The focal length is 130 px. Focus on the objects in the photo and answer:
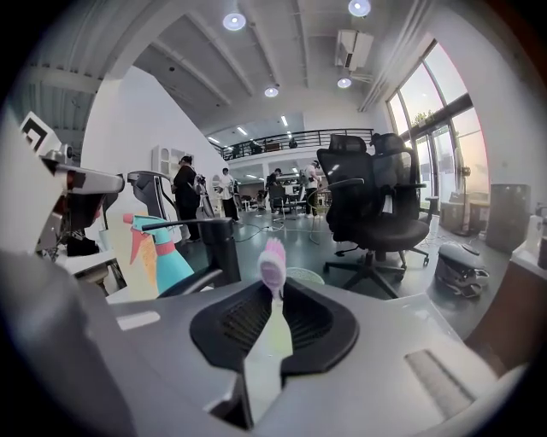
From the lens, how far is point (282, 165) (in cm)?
601.6

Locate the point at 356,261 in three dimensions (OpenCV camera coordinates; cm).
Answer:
(77.9, 44.0, 108.1)

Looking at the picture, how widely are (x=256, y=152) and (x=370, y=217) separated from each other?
20.002 ft

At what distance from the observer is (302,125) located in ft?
18.820

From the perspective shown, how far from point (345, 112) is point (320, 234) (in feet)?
18.718

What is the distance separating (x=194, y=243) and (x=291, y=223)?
2.081 metres

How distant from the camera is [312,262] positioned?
121.7 centimetres

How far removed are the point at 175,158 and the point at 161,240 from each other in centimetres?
303.6

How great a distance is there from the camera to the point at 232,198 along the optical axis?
134.38 inches

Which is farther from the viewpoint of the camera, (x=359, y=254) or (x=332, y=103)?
(x=332, y=103)

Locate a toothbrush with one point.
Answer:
(273, 260)

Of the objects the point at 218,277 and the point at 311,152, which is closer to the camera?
the point at 218,277

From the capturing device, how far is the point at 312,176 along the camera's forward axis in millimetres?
2955

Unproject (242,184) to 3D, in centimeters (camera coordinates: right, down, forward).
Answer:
(-184.7, -172.9, 689.5)

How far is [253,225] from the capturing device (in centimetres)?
306.3

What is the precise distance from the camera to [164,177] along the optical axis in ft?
3.732

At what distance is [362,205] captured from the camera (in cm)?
88.0

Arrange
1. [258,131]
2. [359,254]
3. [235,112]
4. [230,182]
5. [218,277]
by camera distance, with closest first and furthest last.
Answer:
[218,277], [359,254], [230,182], [235,112], [258,131]

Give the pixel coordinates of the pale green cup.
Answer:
(306, 276)
